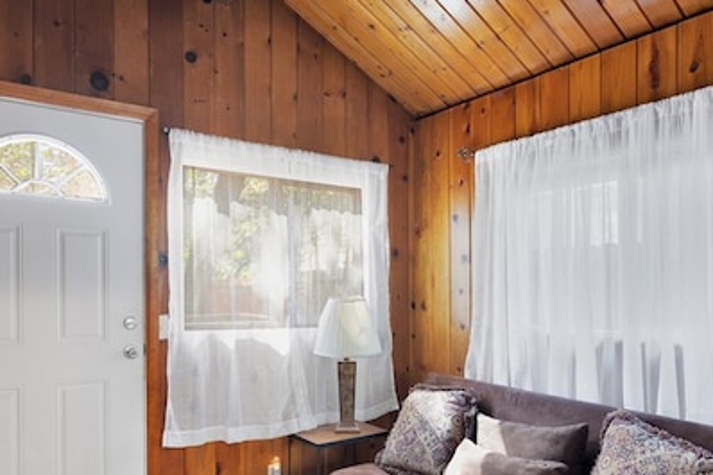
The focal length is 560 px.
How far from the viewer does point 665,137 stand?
2.45m

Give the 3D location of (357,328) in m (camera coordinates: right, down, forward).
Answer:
(0.00, 0.48, 2.91)

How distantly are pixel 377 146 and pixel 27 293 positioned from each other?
7.06 feet

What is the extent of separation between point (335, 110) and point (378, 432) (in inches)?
73.7

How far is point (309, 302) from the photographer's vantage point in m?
3.14

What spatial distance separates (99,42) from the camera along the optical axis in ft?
8.51

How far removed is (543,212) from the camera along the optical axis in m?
2.88

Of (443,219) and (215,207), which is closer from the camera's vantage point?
(215,207)

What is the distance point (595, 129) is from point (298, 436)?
81.6 inches

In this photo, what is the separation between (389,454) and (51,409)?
161cm

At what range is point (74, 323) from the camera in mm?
2427

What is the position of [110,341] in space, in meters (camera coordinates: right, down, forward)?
(-1.16, 0.49, 2.52)

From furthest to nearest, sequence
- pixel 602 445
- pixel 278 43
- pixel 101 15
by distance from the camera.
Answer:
pixel 278 43
pixel 101 15
pixel 602 445

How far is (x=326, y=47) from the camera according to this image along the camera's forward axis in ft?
11.1

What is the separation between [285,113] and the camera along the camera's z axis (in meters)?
3.18

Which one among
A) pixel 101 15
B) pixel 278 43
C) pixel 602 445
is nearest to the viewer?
pixel 602 445

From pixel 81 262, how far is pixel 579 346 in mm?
2337

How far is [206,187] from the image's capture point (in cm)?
284

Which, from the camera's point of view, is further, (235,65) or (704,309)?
(235,65)

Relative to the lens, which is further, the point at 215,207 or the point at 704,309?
the point at 215,207

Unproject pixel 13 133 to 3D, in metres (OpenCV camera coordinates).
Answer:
(-1.49, -0.45, 2.35)

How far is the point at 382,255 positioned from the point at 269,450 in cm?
133

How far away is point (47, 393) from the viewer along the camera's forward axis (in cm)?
234
